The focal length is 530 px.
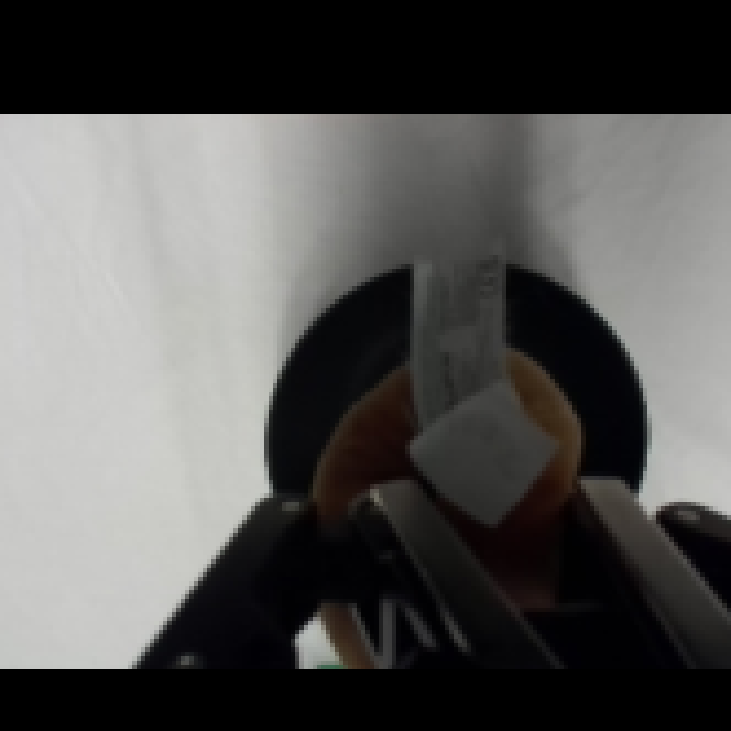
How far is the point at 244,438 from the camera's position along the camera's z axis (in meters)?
0.31

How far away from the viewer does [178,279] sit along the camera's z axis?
29.4cm

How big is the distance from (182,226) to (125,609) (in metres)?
0.24

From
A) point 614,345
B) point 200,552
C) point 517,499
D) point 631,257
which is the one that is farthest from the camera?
point 200,552

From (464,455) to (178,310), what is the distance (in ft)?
0.73

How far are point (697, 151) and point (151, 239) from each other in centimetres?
28.0

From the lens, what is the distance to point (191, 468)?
1.026 ft

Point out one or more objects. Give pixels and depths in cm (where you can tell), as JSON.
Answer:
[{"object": "potato", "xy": [358, 464]}, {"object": "round black bowl", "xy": [605, 372], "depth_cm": 23.6}]

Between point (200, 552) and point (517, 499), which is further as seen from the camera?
point (200, 552)

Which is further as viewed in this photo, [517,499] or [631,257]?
[631,257]

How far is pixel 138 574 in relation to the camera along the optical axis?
0.33 meters

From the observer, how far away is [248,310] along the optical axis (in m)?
0.29

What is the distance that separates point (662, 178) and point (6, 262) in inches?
13.61

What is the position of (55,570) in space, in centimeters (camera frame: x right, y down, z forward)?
(-19.4, 12.8, 33.1)

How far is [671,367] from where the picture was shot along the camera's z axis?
28.2 cm

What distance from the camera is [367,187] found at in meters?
0.28

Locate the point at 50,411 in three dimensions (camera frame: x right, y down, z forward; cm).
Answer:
(-18.2, 2.7, 31.2)

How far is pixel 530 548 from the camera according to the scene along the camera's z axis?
11.6 cm
